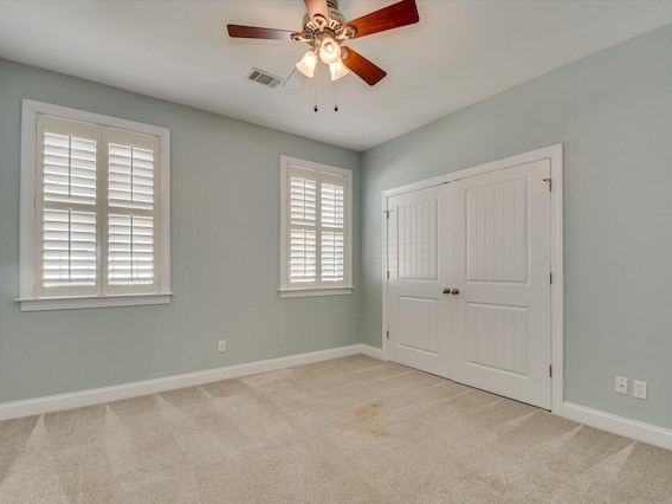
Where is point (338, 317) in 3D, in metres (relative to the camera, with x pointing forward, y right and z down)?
(4.71, 0.04, 0.86)

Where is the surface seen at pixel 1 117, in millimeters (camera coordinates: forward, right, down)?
(2841, -2583, -1038)

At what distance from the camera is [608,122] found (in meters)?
2.61

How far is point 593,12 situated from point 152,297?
403cm

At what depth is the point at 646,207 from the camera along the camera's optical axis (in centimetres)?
243

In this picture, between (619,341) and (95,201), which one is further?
(95,201)

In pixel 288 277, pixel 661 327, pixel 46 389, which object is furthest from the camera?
pixel 288 277

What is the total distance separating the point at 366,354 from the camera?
15.7 ft

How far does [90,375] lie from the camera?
3119mm

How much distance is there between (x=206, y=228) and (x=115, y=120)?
4.05ft

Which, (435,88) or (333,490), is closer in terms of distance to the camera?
(333,490)

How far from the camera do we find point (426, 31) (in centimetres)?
244

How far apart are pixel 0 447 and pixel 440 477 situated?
9.15 ft

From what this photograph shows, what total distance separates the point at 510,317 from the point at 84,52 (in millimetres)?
4070

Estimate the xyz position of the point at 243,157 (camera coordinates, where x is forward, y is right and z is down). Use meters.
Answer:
(4.00, -1.02, -1.04)

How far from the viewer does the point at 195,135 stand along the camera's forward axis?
3.70 meters

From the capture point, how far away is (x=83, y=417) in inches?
113

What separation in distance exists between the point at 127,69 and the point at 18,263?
1.76 meters

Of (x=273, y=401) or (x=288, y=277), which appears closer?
(x=273, y=401)

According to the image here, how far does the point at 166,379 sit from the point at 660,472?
3.77 meters

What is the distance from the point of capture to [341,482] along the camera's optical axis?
1992 millimetres

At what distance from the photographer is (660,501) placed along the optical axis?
1.80 metres

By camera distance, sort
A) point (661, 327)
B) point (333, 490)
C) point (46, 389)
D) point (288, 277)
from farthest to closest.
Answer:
point (288, 277) > point (46, 389) > point (661, 327) > point (333, 490)
